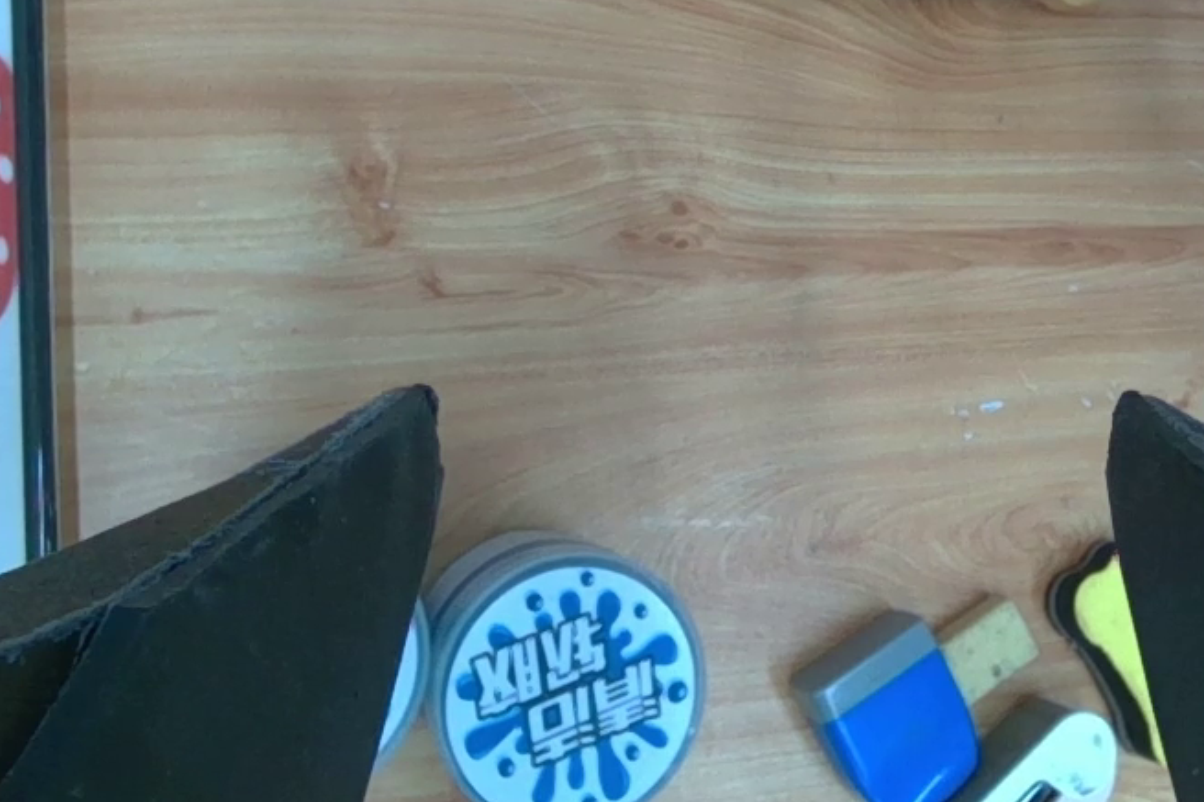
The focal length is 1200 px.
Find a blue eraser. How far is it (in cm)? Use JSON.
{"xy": [880, 696], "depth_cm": 35.3}
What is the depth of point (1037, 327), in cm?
41.4
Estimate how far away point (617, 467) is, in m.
0.356
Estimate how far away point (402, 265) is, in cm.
34.1
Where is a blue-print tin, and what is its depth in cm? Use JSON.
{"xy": [569, 659], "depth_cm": 27.6}
